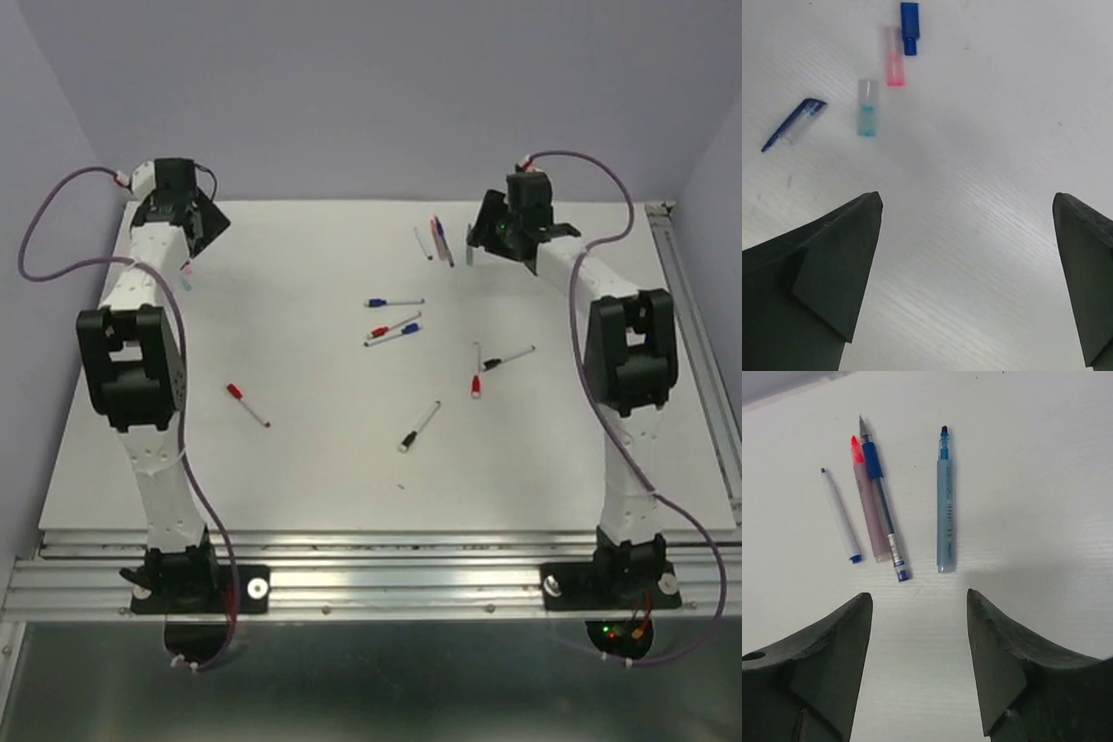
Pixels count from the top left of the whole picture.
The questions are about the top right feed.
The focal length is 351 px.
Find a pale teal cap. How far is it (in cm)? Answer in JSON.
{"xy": [867, 109], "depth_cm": 24.3}
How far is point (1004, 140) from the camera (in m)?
0.273
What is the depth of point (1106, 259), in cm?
8.7
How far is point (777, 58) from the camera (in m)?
0.224
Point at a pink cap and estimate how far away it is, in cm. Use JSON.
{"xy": [894, 66], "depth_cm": 24.4}
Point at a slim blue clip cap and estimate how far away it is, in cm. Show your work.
Position in the image: (793, 125)
Opposite edges: (786, 119), (802, 134)
Size in the image = sqrt((802 - 786)^2 + (134 - 119)^2) = 22 px
True size ≈ 1.4 cm
Distance = focal length * true size / size in the image = 351 * 1.4 / 22 = 22.3 cm
